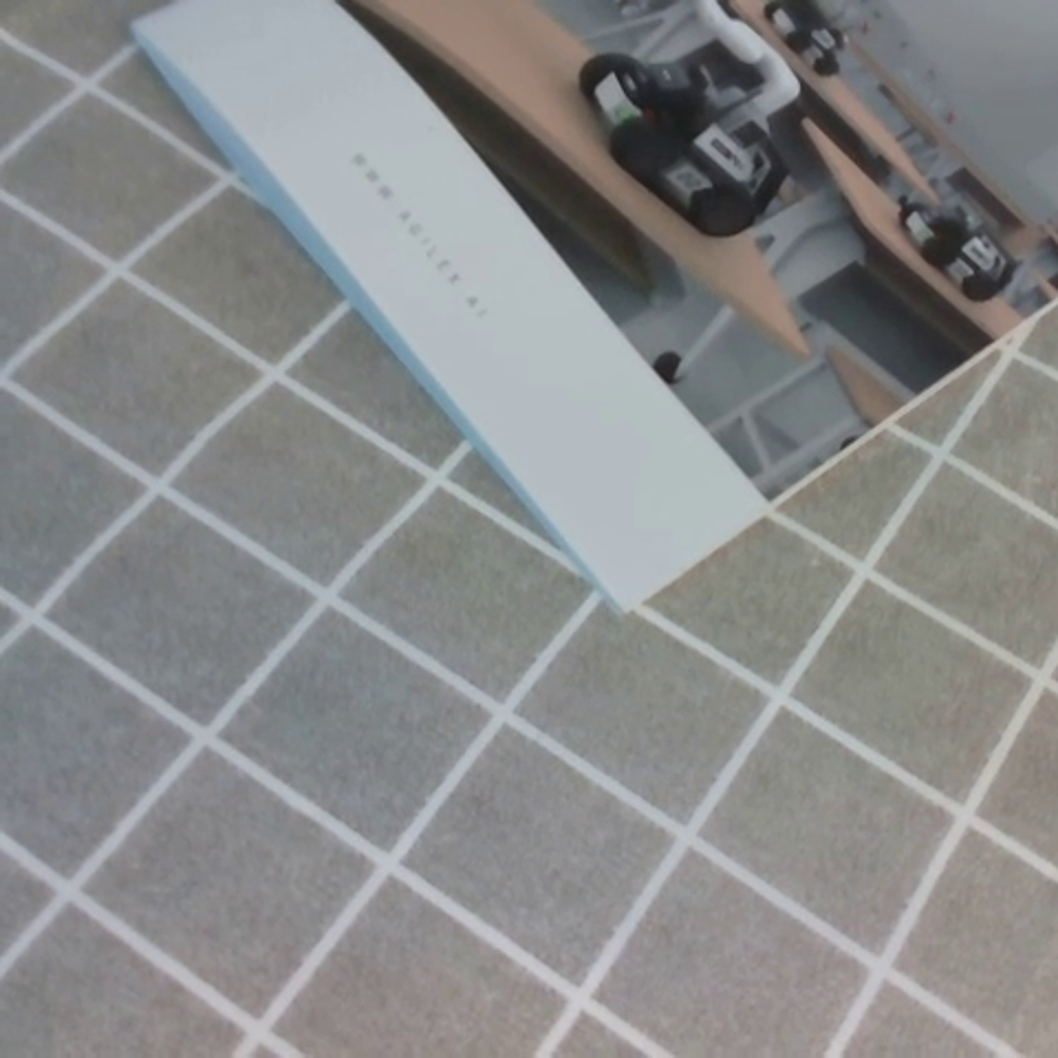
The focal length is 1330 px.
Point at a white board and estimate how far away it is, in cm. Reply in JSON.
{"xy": [364, 170], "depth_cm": 34.0}
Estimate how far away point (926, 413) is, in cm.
33.7
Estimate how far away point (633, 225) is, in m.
0.345
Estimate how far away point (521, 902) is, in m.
0.277
